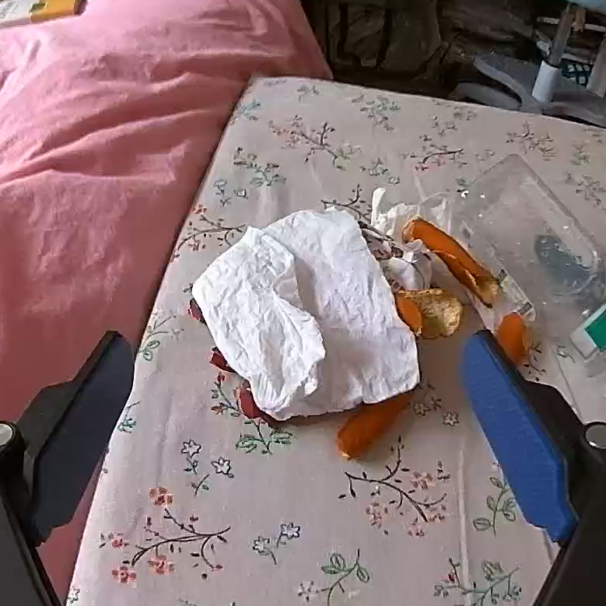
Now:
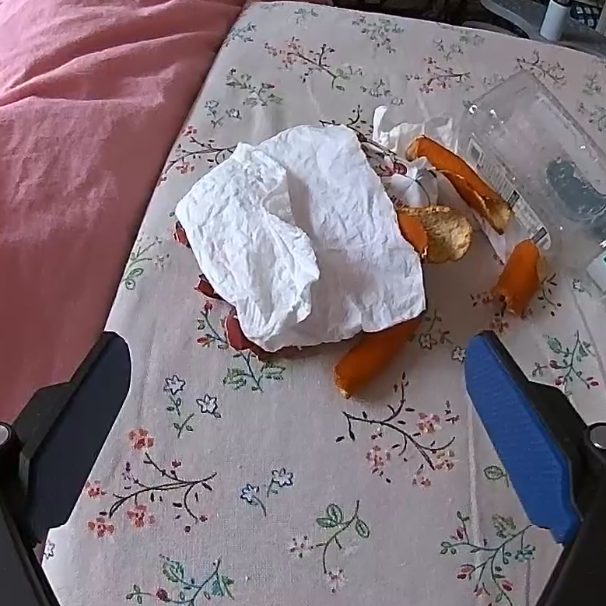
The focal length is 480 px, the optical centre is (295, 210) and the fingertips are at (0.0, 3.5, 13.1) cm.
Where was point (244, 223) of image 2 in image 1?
[256, 305]
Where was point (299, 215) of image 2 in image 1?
[305, 298]
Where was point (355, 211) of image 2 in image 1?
[356, 293]
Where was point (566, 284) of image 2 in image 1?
[550, 351]
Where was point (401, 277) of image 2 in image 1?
[398, 353]
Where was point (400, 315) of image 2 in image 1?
[397, 388]
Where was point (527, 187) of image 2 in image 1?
[514, 264]
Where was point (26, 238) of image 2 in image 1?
[50, 309]
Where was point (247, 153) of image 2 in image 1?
[257, 238]
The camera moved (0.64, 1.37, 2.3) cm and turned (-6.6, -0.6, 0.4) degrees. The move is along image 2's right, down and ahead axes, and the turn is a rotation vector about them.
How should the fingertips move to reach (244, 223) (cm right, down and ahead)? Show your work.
In image 1: (256, 305)
Lens distortion: small
Without the rotation = (256, 305) rotated by (6.6, 0.6, -0.4) degrees = (262, 249)
Disparity in y = 249 - 223 = 26 px
Pixels from centre = 249 - 210 = 39 px
Depth = (focal length · move down - pixels from centre · move ahead) / disparity = (480 · 1.37 - 39 · 2.3) / 26 = (657.6 - 89.7) / 26 = 567.9 / 26 = 21.8 cm
Right of the camera = (x - centre x) · depth / focal length = (244 - 295) · 21.8 / 480 = -2.3 cm
Down from the camera = (y - centre y) · depth / focal length = (223 - 210) · 21.8 / 480 = 0.6 cm
Offset = (right, down, depth) - fingertips = (-2.3, 0.6, 21.8) - (0.0, 3.5, 13.1) = (-2.3, -2.9, 8.7) cm
Between the fingers? no
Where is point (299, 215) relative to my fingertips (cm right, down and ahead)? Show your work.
In image 1: (305, 298)
Lens distortion: small
Without the rotation = (305, 298) rotated by (6.6, 0.6, -0.4) degrees = (310, 242)
Disparity in y = 242 - 215 = 27 px
Pixels from centre = 242 - 210 = 32 px
Depth = (focal length · move down - pixels from centre · move ahead) / disparity = (480 · 1.37 - 32 · 2.3) / 27 = (657.6 - 73.6) / 27 = 584 / 27 = 21.6 cm
Right of the camera = (x - centre x) · depth / focal length = (299 - 295) · 21.6 / 480 = 0.2 cm
Down from the camera = (y - centre y) · depth / focal length = (215 - 210) · 21.6 / 480 = 0.2 cm
Offset = (right, down, depth) - fingertips = (0.2, 0.2, 21.6) - (0.0, 3.5, 13.1) = (0.2, -3.3, 8.5) cm
Between the fingers? no
